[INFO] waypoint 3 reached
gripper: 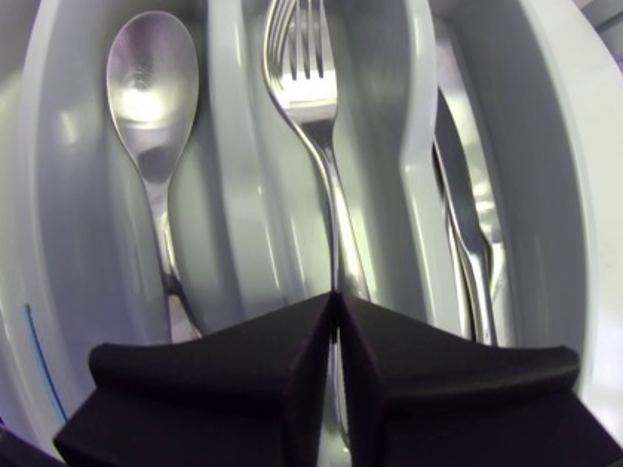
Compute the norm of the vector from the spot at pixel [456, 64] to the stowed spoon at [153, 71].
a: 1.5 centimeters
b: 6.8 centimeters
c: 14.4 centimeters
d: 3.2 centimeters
c
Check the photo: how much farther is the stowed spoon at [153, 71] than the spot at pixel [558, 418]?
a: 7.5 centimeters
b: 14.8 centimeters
a
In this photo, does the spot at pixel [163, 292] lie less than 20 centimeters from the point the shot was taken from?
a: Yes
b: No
a
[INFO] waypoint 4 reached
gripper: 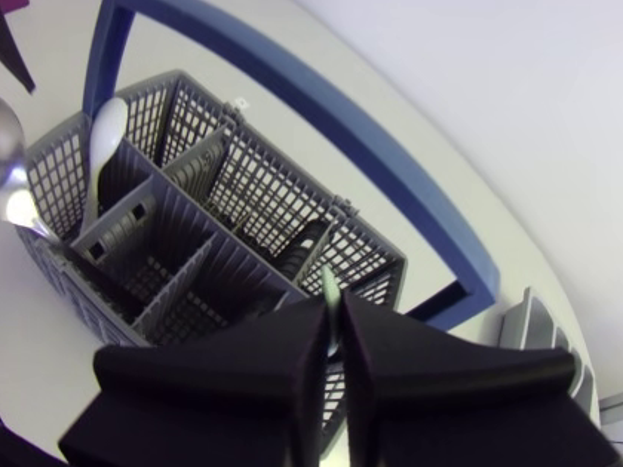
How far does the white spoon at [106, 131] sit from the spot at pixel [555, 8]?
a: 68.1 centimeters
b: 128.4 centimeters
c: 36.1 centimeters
a
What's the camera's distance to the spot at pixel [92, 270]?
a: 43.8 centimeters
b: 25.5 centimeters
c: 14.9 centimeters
c
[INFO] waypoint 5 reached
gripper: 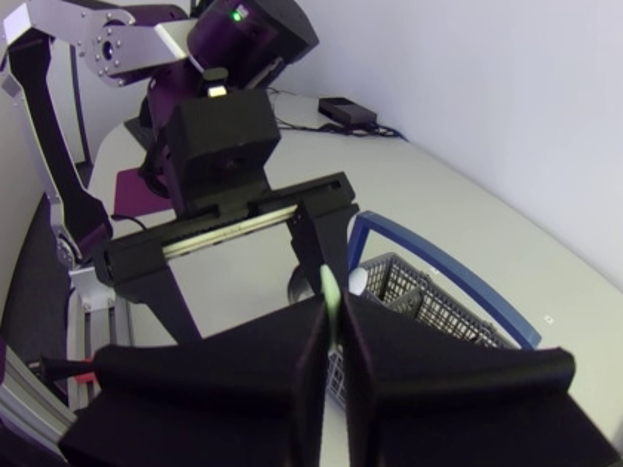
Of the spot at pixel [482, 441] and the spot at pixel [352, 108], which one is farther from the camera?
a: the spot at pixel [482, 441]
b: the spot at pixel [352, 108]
b
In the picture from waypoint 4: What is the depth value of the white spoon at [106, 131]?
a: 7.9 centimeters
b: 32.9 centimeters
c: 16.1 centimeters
c
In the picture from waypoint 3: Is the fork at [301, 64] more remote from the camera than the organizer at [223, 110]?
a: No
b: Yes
b
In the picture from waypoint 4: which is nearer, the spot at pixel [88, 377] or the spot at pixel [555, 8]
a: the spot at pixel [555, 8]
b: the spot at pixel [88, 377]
b
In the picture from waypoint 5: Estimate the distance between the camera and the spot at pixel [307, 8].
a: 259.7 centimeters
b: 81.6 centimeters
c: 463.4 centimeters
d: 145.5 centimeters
d
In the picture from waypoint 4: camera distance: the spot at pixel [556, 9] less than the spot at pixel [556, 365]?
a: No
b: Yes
a
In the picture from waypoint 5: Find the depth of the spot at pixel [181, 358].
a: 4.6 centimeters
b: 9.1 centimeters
a
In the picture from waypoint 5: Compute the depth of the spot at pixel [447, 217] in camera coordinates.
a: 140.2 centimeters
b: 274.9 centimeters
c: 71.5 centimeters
c
